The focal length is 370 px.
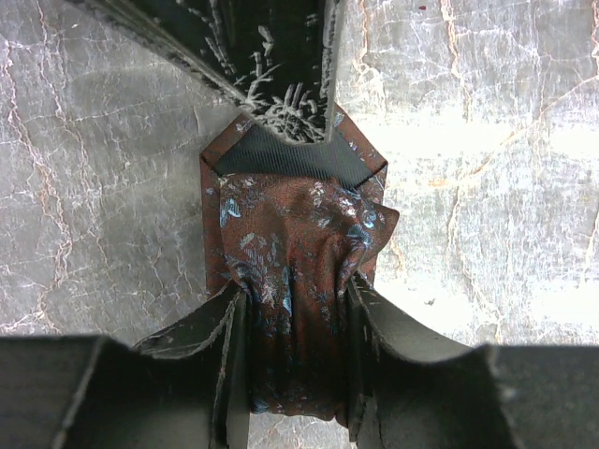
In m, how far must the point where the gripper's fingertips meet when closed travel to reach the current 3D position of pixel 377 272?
0.04

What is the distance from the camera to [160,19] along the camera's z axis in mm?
71

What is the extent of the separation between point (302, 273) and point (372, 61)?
10.3 cm

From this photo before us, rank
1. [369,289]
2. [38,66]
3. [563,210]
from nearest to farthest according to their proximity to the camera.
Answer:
[369,289]
[38,66]
[563,210]

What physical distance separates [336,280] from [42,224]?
0.431 ft

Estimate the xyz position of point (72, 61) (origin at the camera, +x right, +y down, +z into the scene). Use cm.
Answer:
(-9.8, -6.9, 15.2)

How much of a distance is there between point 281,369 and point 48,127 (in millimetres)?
139

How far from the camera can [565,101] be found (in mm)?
169

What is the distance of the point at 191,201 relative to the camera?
161mm

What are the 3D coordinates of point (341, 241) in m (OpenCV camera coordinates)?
(0.012, 0.005, 0.119)

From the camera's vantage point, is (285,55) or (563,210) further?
(563,210)

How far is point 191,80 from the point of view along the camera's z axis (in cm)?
15.7

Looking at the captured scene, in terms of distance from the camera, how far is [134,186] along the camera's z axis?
159 mm

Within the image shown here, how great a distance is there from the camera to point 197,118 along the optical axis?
0.519 feet

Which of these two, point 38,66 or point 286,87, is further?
point 38,66

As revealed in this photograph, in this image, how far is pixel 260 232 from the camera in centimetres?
11.5

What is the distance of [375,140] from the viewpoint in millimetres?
165

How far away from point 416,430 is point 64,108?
0.17m

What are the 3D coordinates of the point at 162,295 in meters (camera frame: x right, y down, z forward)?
(-0.064, 0.031, 0.164)

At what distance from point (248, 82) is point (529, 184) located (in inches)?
5.83

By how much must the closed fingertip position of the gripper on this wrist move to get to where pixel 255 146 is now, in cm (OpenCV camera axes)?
(-1.9, -5.2, 0.4)

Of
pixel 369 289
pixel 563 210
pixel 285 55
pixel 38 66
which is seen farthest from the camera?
pixel 563 210

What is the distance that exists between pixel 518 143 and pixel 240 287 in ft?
0.47

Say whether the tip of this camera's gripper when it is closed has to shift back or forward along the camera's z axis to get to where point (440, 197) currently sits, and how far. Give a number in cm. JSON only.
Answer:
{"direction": "forward", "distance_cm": 2.0}

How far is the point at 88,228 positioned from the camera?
0.16 meters

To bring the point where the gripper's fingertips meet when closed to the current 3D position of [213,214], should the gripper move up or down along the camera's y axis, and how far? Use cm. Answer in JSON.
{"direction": "up", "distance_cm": 2.3}

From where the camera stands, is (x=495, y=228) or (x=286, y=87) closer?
(x=286, y=87)
